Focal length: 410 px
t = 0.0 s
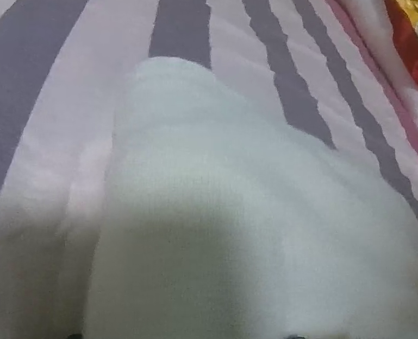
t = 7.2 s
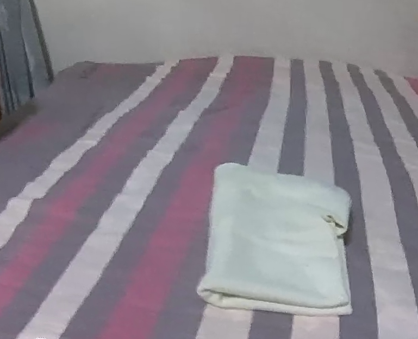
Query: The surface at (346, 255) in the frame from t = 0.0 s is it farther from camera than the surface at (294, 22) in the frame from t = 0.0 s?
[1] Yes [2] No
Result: [2]
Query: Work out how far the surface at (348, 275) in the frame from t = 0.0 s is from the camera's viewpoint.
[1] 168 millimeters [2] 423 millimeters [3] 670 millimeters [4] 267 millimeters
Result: [1]
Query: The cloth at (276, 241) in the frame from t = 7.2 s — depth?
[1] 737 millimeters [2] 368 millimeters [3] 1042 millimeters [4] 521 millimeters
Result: [4]
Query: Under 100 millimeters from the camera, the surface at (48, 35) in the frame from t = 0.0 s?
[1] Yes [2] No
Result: [2]
